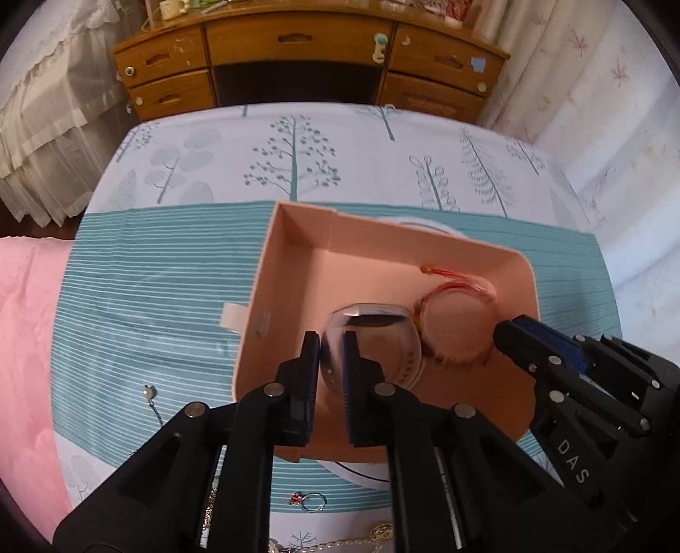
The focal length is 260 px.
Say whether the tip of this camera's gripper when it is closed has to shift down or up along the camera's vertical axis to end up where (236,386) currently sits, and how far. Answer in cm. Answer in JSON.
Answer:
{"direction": "down", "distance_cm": 1.9}

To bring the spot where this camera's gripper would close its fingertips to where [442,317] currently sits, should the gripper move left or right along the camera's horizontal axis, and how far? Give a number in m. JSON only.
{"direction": "right", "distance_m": 0.076}

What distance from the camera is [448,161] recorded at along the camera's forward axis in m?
0.246

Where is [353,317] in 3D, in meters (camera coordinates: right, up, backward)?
(0.011, -0.028, -0.142)

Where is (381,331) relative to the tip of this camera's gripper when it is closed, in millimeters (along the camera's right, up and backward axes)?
(30, -5, -25)

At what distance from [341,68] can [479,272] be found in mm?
685

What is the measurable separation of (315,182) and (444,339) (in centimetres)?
16.1

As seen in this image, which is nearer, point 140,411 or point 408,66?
point 140,411

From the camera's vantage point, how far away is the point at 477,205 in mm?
224

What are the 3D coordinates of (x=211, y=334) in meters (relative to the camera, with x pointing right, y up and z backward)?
(-0.082, -0.045, -0.157)

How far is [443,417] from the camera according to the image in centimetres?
6.2

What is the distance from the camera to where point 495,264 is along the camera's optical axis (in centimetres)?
16.6

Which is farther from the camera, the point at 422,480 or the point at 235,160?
the point at 235,160

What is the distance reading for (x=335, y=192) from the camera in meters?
0.212

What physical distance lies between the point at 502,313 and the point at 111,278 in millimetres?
323

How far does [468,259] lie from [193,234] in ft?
0.685

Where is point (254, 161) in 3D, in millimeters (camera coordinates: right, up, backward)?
(-73, 98, -222)

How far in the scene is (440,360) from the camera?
6.24 inches

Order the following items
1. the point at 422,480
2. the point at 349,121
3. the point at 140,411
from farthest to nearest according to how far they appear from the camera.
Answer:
the point at 349,121 > the point at 140,411 > the point at 422,480

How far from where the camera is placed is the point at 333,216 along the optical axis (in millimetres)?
149

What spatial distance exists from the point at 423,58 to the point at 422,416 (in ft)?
2.601

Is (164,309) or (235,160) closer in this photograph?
(164,309)

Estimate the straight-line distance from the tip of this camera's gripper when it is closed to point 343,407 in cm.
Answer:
5.2

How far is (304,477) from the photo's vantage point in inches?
4.87

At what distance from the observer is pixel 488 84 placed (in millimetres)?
544

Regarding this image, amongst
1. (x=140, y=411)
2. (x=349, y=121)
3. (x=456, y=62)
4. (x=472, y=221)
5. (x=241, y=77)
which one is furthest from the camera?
(x=241, y=77)

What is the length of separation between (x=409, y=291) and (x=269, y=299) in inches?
3.81
